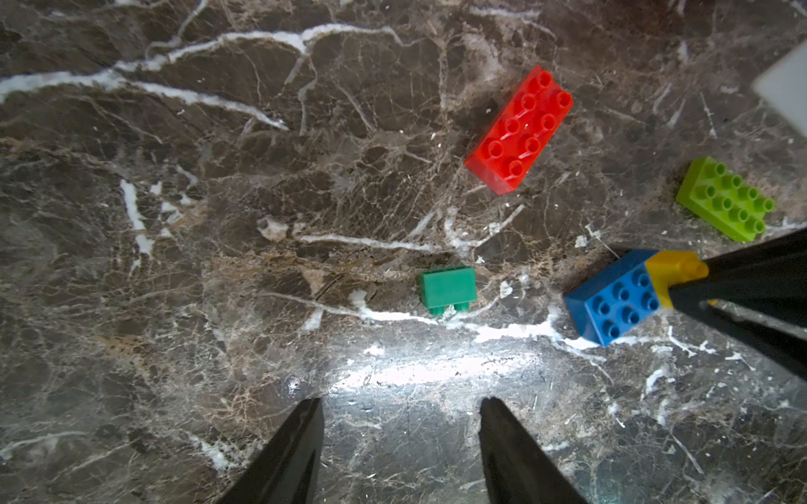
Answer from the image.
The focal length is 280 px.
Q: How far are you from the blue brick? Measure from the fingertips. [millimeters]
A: 161
